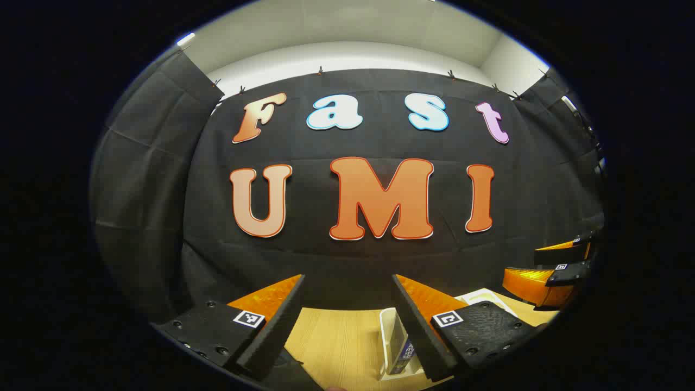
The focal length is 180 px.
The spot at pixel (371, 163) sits 597 millimetres from the camera.
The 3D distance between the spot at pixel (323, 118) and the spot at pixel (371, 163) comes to 287 millimetres.
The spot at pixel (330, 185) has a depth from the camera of 605 millimetres.
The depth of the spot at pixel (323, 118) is 620 millimetres.
